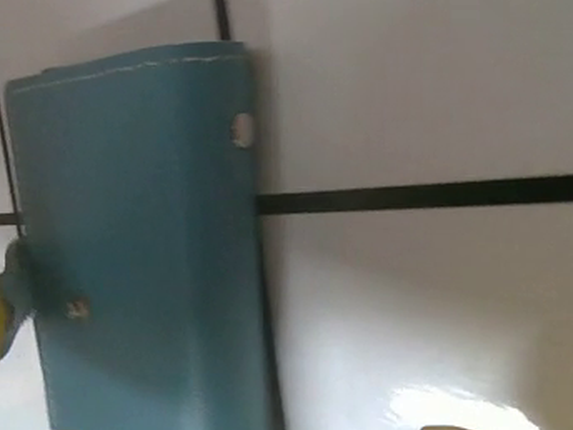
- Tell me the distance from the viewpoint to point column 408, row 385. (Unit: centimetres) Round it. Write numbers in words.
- eleven centimetres
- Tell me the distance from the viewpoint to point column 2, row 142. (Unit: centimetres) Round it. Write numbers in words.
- nineteen centimetres
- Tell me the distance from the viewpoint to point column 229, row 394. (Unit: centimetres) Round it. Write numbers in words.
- twelve centimetres
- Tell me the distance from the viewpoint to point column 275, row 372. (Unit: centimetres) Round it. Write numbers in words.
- fourteen centimetres
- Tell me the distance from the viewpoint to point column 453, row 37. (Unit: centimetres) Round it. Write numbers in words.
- ten centimetres
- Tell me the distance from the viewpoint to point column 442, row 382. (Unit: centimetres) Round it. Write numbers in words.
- eleven centimetres
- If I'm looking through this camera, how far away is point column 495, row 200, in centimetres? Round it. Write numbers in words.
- ten centimetres
